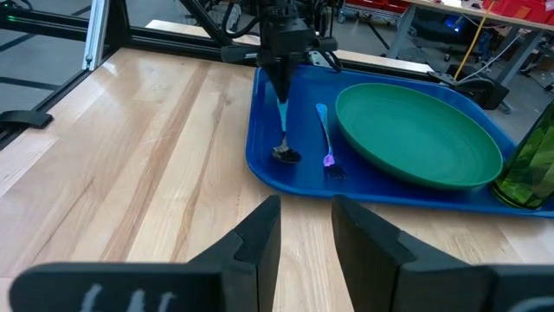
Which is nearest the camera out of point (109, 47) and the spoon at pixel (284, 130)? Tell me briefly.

The spoon at pixel (284, 130) is closest.

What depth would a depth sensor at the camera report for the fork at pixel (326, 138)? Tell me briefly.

Around 41.5cm.

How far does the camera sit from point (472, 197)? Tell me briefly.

I'd estimate 36.5cm.

